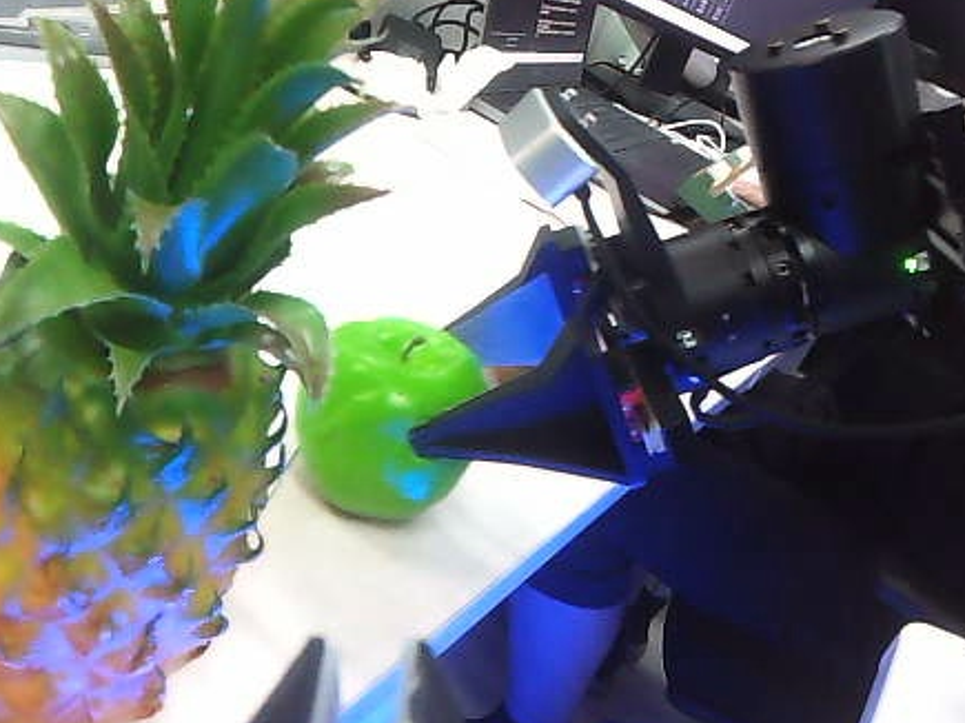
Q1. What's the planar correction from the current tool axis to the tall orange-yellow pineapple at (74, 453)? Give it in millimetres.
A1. 74 millimetres to the left; 60 millimetres down

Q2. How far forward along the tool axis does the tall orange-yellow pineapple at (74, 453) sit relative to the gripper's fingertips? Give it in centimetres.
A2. 9.9 centimetres

